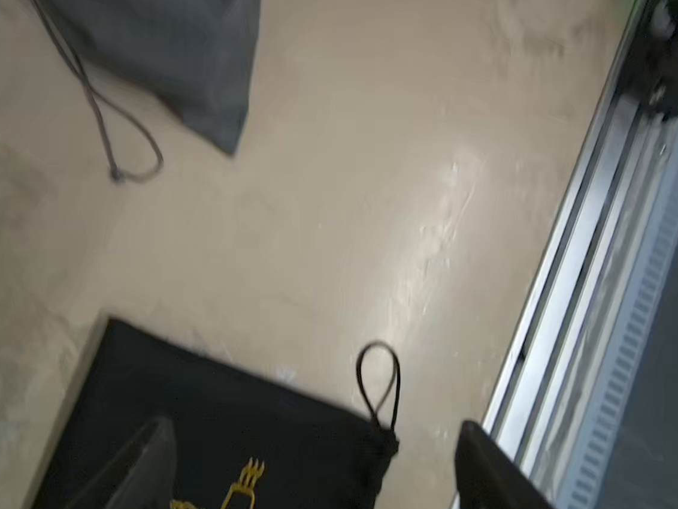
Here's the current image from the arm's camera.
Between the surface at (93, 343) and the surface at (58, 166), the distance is 13 cm.
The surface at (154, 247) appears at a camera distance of 31 cm.
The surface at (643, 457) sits 40 cm from the camera.
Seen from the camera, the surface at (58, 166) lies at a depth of 29 cm.
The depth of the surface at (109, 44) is 26 cm.
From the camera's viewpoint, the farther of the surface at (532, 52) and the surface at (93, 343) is the surface at (532, 52).
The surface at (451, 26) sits 36 cm from the camera.
